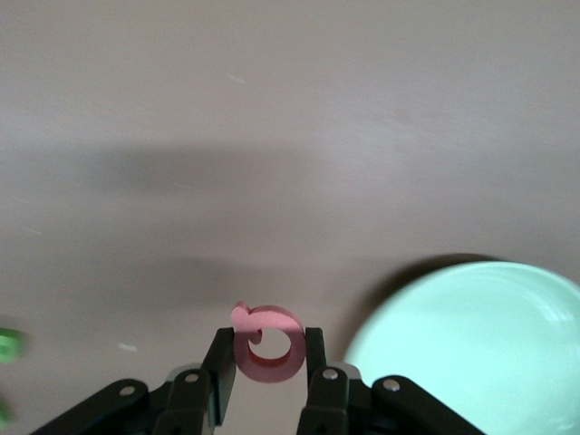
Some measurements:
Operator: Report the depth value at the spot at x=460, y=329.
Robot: It's roughly 0.261 m from the lens.
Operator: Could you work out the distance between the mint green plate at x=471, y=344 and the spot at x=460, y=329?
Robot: About 0.016 m.
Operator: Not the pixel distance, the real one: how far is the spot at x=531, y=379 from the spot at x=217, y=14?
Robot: They're about 0.349 m apart.
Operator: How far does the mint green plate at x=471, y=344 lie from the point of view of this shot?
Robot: About 0.263 m from the camera.
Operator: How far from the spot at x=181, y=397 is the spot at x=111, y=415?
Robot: Roughly 0.019 m in a straight line.
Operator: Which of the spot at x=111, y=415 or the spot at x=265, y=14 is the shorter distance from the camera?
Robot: Should be the spot at x=111, y=415.
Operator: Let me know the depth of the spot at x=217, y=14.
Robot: Roughly 0.224 m.
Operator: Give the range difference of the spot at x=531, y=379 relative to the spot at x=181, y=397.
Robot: by 0.163 m
